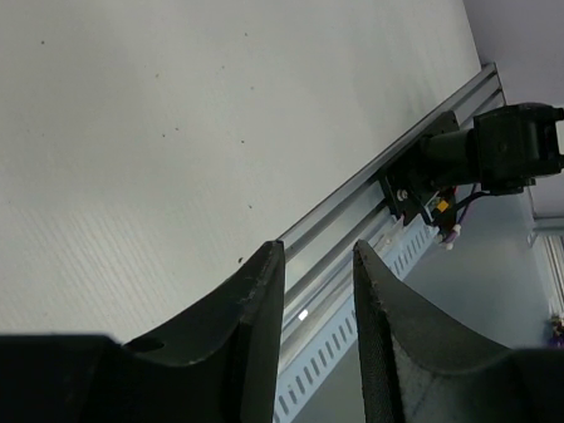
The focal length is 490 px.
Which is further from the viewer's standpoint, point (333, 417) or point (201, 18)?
point (333, 417)

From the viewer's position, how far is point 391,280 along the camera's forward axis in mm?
108

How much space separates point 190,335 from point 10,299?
22.2 centimetres

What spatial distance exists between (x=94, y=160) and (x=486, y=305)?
579 mm

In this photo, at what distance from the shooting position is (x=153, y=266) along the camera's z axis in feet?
1.053

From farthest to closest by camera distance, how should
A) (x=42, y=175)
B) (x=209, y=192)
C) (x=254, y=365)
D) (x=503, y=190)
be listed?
(x=503, y=190), (x=209, y=192), (x=42, y=175), (x=254, y=365)

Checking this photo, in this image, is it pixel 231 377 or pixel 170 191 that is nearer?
pixel 231 377

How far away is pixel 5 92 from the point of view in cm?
26.4

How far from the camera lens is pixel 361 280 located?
4.59 inches

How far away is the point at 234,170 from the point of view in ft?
1.222

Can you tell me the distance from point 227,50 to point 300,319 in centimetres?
22.4

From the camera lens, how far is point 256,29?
39.6 cm

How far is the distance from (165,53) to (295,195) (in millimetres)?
157

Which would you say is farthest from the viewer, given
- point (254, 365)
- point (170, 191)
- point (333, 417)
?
point (333, 417)

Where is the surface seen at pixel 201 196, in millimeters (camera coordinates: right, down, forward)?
(-56, -11, 350)

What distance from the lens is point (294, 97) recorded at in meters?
0.425

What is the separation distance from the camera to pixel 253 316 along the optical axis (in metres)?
0.089

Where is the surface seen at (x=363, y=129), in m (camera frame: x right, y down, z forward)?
(0.084, -0.084, 0.498)

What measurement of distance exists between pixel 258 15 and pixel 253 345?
363 mm

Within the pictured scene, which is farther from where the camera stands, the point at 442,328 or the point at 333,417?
the point at 333,417

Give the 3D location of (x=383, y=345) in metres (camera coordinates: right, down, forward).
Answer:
(0.016, 0.020, 0.075)

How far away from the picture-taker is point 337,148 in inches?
18.30

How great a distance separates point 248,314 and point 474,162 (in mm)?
474
